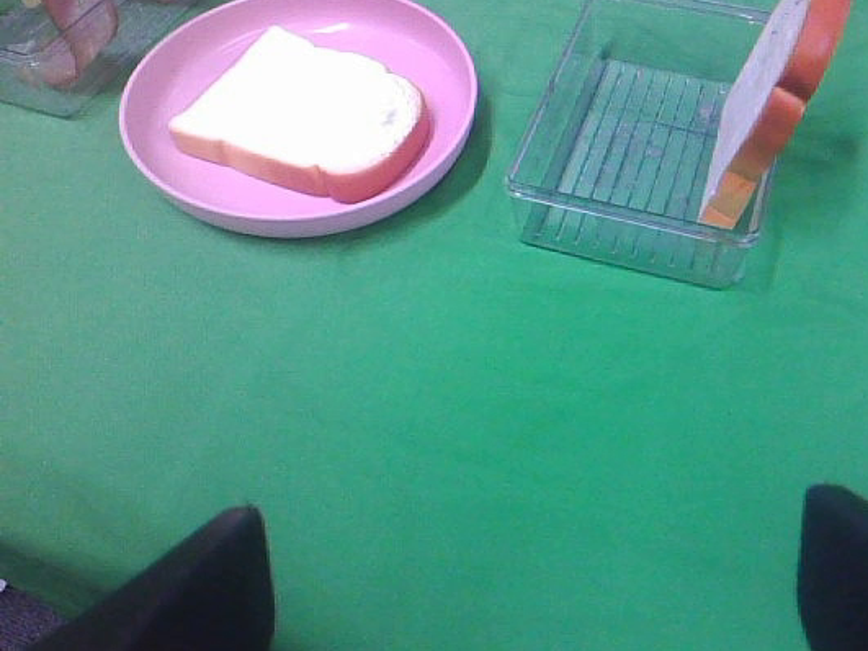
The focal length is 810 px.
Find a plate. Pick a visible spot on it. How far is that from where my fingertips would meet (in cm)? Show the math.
Where the fingertips would meet: pixel (524, 553), depth ≈ 12.0 cm
Plate: pixel (450, 59), depth ≈ 50.7 cm
Ahead = object depth - fingertip depth = 50.7 - 12.0 = 38.7 cm
Right of the fingertips ≈ -4.5 cm
Down from the fingertips ≈ -20.5 cm
Distance = sqrt(ahead^2 + right^2 + down^2) = sqrt(38.7^2 + (-4.5)^2 + (-20.5)^2) = 44.0 cm
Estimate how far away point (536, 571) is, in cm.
34.4
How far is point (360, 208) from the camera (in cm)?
43.2
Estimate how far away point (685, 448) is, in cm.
37.8
